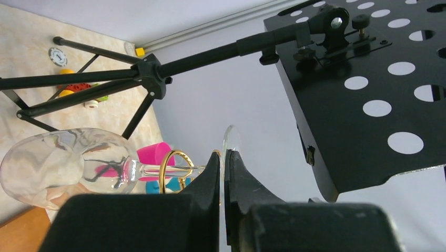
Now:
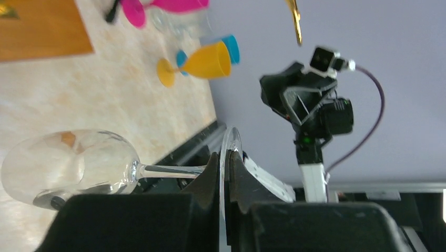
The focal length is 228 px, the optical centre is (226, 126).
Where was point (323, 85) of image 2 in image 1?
moved
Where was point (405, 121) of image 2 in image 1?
hidden
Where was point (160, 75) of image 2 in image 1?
hidden
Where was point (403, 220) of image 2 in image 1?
out of view
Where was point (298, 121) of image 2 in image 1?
out of view
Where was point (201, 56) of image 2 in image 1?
hidden
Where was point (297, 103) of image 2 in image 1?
out of view
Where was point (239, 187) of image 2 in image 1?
on the gripper
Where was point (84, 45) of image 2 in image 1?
out of view
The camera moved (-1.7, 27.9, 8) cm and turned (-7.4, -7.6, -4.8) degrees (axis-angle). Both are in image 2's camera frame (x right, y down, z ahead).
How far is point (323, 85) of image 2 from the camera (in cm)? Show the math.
In image 1: it moved, so can't triangulate
Depth by eye ≈ 37.9 cm
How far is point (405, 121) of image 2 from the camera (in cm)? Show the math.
In image 1: hidden, so can't triangulate
Depth by eye ≈ 73.7 cm
